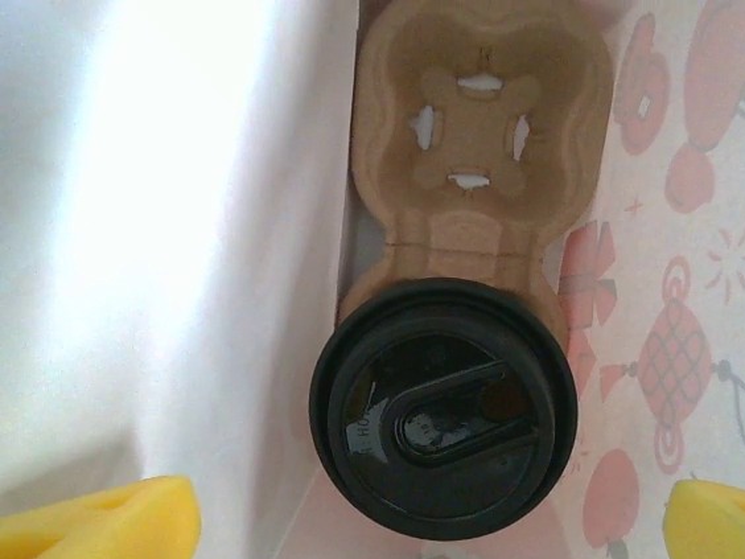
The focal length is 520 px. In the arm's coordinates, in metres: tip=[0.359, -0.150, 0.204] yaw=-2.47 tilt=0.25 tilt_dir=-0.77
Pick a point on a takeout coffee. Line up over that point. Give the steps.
Takeout coffee: pixel (443, 405)
Spot straight below the gripper: (438, 378)
Gap right in the picture ≈ 0.001 m
Gap up in the picture ≈ -0.008 m
Picture right, in the arm's axes = (cos(yaw), sin(yaw)) = (cos(-2.47), sin(-2.47)) = (-0.783, -0.622)
Picture up, in the arm's axes = (-sin(yaw), cos(yaw)) = (0.622, -0.783)
Move = gap right * picture right + gap up * picture up = 0.001 * (-0.783, -0.622) + (-0.008) * (0.622, -0.783) = (-0.006, 0.006) m
Target = tip + move = (0.359, -0.150) + (-0.006, 0.006) = (0.353, -0.144) m
Length of the move = sqrt((-0.006)^2 + 0.006^2) = 0.008 m
Lined up before moving (within 0.02 m)? 0.008 < 0.02, so yes
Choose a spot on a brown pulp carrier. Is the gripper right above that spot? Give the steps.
Brown pulp carrier: pixel (474, 146)
Spot straight below the gripper: (438, 378)
Gap right in the picture ≈ 0.015 m
Gap up in the picture ≈ 0.080 m
Picture right, in the arm's axes = (cos(yaw), sin(yaw)) = (cos(-2.47), sin(-2.47)) = (-0.783, -0.622)
Picture up, in the arm's axes = (-sin(yaw), cos(yaw)) = (0.622, -0.783)
Move = gap right * picture right + gap up * picture up = 0.015 * (-0.783, -0.622) + 0.080 * (0.622, -0.783) = (0.038, -0.072) m
Target = tip + move = (0.359, -0.150) + (0.038, -0.072) = (0.397, -0.222) m
Length of the move = sqrt(0.038^2 + (-0.072)^2) = 0.081 m
Lined up (within 0.02 m)? 0.081 >= 0.02, so no
